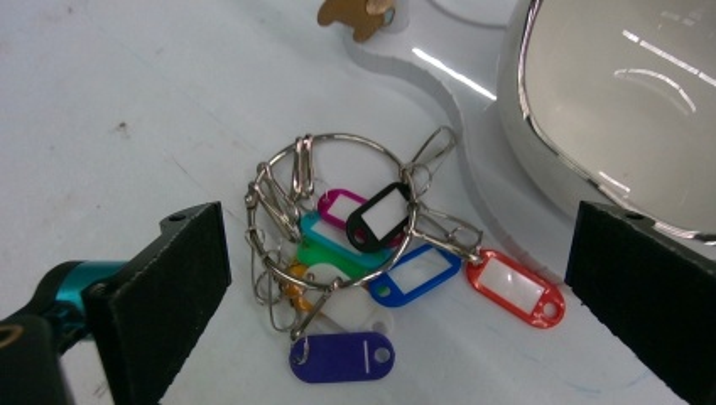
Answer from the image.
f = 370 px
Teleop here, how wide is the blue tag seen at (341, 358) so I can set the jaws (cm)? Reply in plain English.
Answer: Edge to edge, the blue tag seen at (341, 358) spans 2.0 centimetres.
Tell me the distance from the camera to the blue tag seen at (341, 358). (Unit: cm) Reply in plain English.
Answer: Seen from the camera, the blue tag seen at (341, 358) lies at a depth of 16.4 centimetres.
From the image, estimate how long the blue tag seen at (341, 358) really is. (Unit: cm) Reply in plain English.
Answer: In real life, the blue tag seen at (341, 358) is about 4.7 centimetres long.
